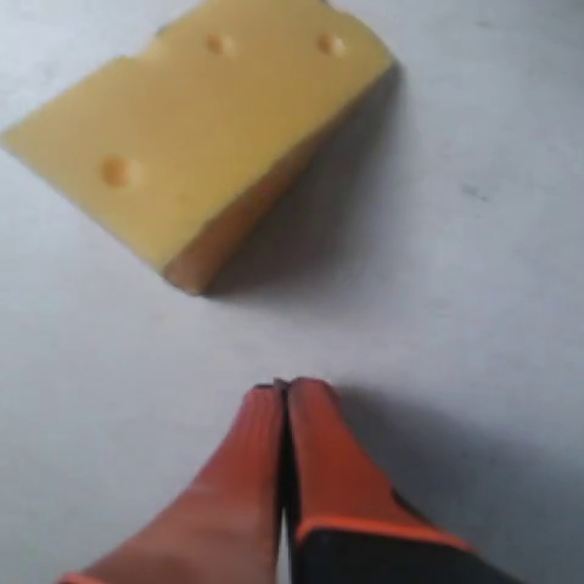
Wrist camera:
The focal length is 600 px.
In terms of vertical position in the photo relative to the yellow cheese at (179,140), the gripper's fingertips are further down.
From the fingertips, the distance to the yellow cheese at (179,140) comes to 60 mm.
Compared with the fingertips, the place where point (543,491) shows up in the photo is lower.
